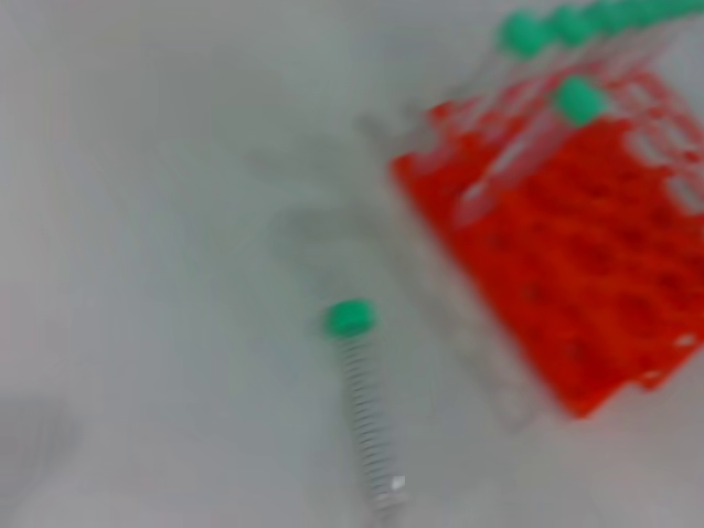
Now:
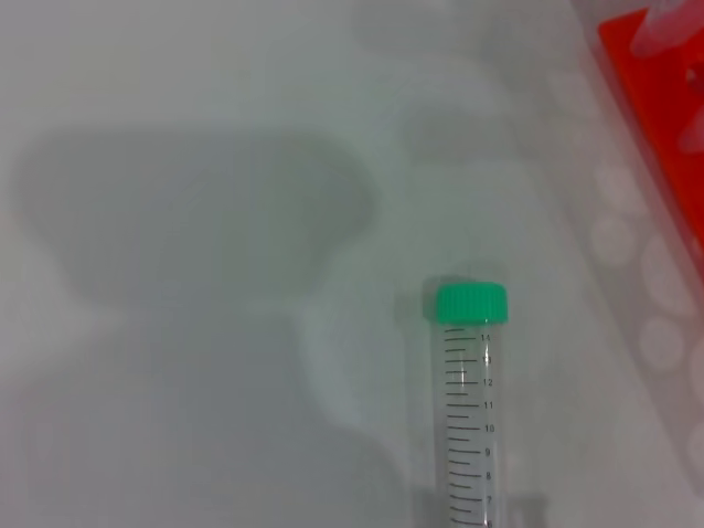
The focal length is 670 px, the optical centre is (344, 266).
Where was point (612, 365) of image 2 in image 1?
[444, 355]
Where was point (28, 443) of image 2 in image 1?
[69, 431]
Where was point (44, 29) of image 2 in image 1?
[54, 159]
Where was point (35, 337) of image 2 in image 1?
[67, 358]
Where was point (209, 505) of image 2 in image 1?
[202, 464]
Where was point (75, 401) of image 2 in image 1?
[100, 400]
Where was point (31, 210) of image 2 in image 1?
[56, 274]
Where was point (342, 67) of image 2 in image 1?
[252, 182]
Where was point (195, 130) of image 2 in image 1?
[163, 221]
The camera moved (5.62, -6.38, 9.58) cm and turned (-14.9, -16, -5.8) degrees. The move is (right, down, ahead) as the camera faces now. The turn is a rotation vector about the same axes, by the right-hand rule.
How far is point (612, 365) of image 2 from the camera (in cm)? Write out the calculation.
Match in image 1: (444, 355)
Lens distortion: small
Without the rotation = (444, 355) rotated by (14.9, 16, 5.8) degrees = (648, 200)
Shift in y = 200 - 365 = -165 px
Pixels from centre = 200 - 266 = -66 px
Depth = (focal length * move down - pixels from centre * move ahead) / shift = (670 * (-6.38) - (-66) * 9.58) / (-165) = (-4274.6 - (-632.28)) / (-165) = -3642.32 / (-165) = 22.1 cm
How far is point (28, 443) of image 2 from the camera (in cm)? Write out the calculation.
Match in image 1: (69, 431)
Lens distortion: small
Without the rotation = (69, 431) rotated by (14.9, 16, 5.8) degrees = (269, 231)
Shift in x = 269 - 28 = 241 px
Pixels from centre = 269 - 344 = -75 px
Depth = (focal length * move right - pixels from centre * move ahead) / shift = (670 * 5.62 - (-75) * 9.58) / 241 = (3765.4 - (-718.5)) / 241 = 4483.9 / 241 = 18.6 cm
